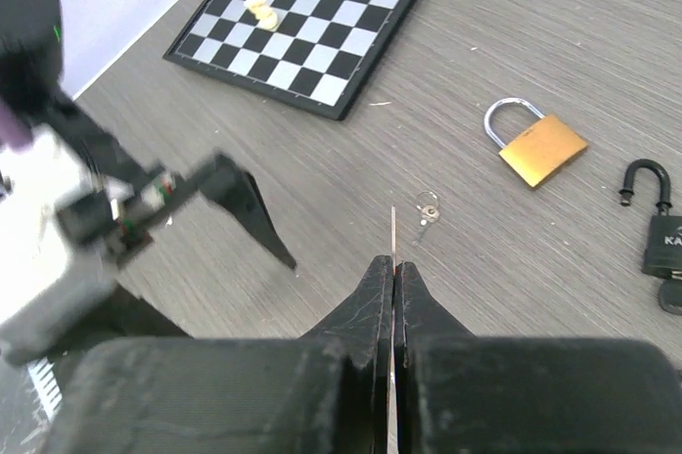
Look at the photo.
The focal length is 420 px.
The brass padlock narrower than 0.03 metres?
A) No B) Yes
A)
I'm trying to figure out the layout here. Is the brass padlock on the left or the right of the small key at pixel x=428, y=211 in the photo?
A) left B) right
B)
